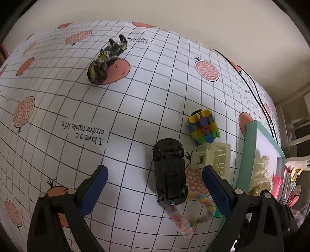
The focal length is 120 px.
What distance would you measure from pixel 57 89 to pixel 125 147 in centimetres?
15.4

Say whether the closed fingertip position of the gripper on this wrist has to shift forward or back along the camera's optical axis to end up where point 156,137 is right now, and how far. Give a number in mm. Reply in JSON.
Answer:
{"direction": "forward", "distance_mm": 22}

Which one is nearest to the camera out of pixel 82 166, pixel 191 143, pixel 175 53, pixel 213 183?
pixel 213 183

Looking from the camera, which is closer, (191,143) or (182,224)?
(182,224)

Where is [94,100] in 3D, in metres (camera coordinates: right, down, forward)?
(-0.083, -0.045, 0.147)

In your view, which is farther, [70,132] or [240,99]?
[240,99]

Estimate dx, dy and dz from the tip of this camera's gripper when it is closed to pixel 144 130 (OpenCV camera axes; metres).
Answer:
(-0.013, -0.038, 0.020)

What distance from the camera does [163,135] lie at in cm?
15.5

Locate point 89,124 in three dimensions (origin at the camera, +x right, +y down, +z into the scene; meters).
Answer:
(-0.084, -0.011, 0.137)

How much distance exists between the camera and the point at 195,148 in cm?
16.0

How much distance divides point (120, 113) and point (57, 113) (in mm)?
97

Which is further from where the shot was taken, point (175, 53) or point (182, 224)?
point (175, 53)

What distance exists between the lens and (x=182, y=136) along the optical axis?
0.16 metres

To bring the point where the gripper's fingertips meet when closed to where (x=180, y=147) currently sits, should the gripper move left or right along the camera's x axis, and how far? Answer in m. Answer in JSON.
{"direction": "right", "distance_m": 0.029}

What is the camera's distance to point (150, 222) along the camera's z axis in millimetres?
121

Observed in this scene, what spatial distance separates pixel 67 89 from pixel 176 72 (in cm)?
18.8

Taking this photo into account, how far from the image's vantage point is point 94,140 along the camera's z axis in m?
0.13

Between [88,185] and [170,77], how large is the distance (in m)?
0.19

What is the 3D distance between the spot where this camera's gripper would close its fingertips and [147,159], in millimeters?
14

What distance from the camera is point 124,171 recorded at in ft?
0.44

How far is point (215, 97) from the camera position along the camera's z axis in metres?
0.20

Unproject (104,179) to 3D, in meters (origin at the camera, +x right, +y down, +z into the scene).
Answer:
(-0.046, 0.042, 0.098)

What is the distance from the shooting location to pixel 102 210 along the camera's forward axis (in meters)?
0.11

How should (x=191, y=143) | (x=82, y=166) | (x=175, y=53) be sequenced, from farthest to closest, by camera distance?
(x=175, y=53) → (x=191, y=143) → (x=82, y=166)

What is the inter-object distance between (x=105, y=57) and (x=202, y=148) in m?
0.19

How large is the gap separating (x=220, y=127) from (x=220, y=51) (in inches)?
11.11

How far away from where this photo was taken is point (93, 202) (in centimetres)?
7.1
